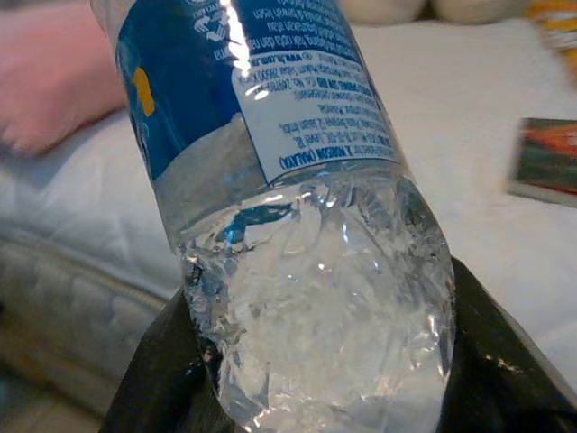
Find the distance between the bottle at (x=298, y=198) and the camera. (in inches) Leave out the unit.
2.5
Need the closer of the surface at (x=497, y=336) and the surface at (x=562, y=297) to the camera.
surface at (x=497, y=336)
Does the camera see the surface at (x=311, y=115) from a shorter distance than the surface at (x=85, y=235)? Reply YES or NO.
YES
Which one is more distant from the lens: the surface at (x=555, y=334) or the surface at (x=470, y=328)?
surface at (x=555, y=334)
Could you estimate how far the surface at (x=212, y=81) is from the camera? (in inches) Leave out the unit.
2.6
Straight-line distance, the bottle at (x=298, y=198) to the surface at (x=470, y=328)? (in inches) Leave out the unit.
1.5
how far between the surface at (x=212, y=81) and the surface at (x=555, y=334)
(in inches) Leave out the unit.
12.0
